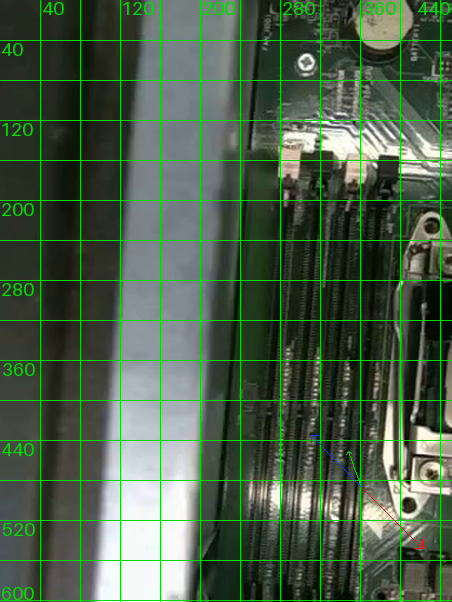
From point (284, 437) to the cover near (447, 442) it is 0.05m.
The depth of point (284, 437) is 0.18m.
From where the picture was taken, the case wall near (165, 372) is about 0.04m away.
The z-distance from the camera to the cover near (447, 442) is 0.17m.
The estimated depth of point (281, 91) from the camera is 0.19m.
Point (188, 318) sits 0.04m from the camera.
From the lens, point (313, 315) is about 0.18m away.
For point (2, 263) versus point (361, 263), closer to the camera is point (2, 263).
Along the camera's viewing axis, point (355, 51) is 0.19m out.
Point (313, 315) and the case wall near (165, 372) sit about 0.15m from each other.
